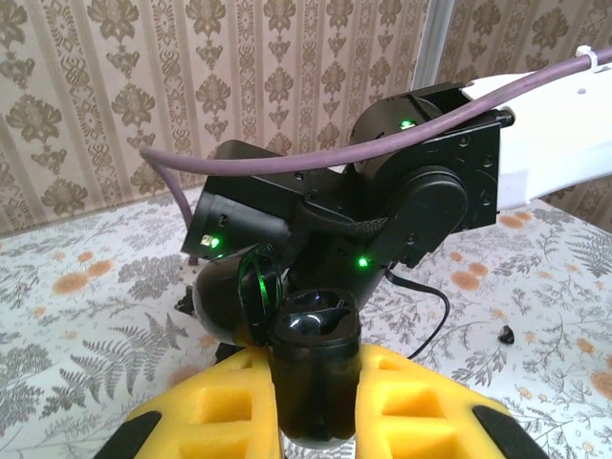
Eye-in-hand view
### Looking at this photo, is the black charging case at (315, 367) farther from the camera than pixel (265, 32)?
no

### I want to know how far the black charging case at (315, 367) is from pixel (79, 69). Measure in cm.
~65 cm

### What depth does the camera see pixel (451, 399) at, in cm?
~6 cm

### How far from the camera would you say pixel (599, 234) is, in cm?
~67 cm

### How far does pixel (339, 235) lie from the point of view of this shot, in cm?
~21 cm

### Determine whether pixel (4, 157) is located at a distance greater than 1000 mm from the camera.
no

